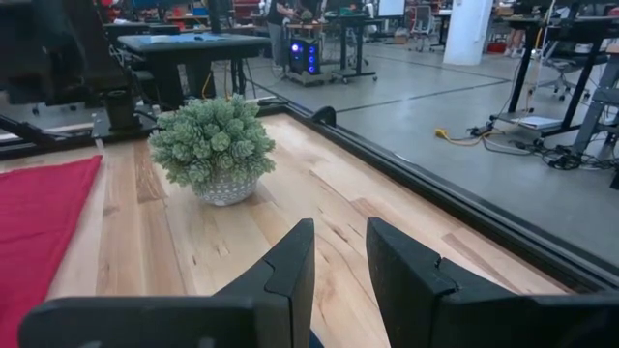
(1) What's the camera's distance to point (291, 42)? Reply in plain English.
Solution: 4.31m or so.
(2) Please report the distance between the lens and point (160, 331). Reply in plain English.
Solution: Looks like 0.04m.
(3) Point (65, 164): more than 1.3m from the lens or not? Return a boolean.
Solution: False
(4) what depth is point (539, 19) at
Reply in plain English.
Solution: About 2.30m from the camera.
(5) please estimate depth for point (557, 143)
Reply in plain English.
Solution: I'd estimate 2.58m.
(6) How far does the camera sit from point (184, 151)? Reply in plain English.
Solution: Approximately 0.35m.
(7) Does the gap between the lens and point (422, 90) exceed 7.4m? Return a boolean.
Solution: False
